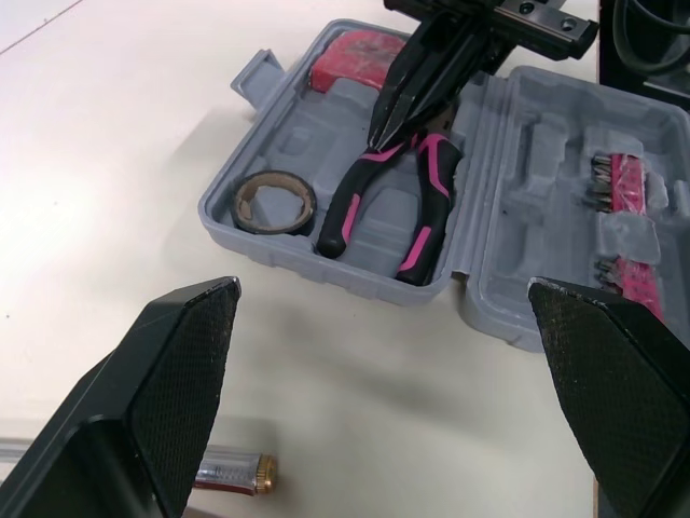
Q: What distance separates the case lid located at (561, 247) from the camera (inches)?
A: The camera is 8.5 in from the case lid located at (561, 247).
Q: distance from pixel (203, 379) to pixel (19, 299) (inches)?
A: They're about 6.3 in apart.
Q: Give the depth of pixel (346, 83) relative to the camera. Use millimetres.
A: 258 mm.
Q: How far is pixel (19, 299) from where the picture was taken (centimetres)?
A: 18.8 cm or so.
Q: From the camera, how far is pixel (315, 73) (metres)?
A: Estimated at 0.264 m.
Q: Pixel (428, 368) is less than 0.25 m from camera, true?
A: yes
